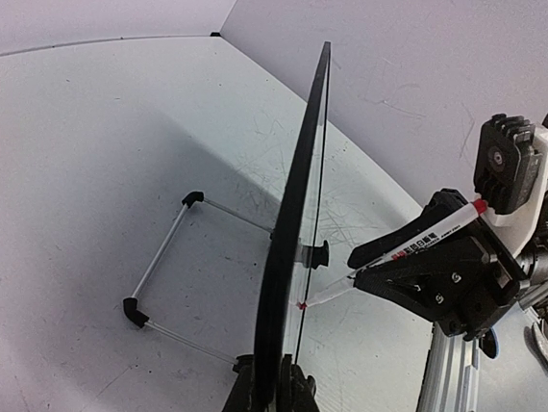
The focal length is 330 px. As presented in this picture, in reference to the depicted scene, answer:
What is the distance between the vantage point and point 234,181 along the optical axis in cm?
40.4

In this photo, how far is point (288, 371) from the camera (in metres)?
0.081

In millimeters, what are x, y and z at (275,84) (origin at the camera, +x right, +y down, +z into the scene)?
(3, -271, 697)

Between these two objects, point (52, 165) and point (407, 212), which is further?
point (407, 212)

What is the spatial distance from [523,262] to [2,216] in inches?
16.39

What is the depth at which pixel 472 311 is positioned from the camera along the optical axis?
0.579 feet

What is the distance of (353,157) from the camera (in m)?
0.638

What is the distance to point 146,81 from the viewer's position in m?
0.452

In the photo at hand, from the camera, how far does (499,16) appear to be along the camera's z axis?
465 mm

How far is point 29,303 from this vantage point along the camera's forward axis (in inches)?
7.48

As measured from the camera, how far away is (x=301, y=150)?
95 millimetres

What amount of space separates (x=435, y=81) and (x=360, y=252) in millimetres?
566

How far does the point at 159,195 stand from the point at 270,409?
0.289 m

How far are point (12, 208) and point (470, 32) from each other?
2.520ft

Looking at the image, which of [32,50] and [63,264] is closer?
[63,264]

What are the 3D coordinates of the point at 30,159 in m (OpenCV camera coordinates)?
(-0.244, -0.047, 0.263)

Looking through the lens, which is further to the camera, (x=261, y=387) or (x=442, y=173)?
(x=442, y=173)

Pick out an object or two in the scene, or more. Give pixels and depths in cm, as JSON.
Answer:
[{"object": "board", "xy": [296, 206], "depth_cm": 7.8}]
